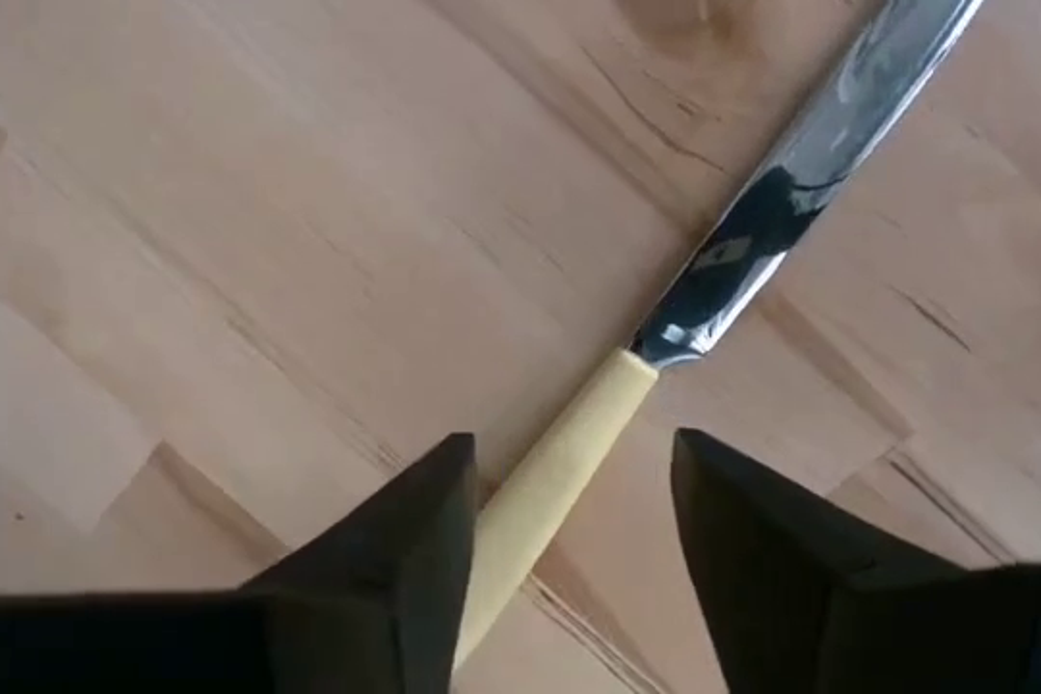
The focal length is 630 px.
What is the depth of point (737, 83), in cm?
11.6
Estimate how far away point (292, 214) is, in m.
0.14
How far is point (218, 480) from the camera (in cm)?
16.3
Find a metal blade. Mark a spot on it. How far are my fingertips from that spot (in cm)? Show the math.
Where the fingertips would meet: pixel (572, 454), depth: about 10.9 cm
Metal blade: pixel (854, 108), depth: about 11.4 cm
Forward = object depth - fingertip depth = 11.4 - 10.9 = 0.5 cm
Right of the fingertips: about 5.2 cm
Down from the fingertips: about -6.2 cm
Total distance = sqrt(forward^2 + right^2 + down^2) = sqrt(0.5^2 + 5.2^2 + (-6.2)^2) = 8.1 cm
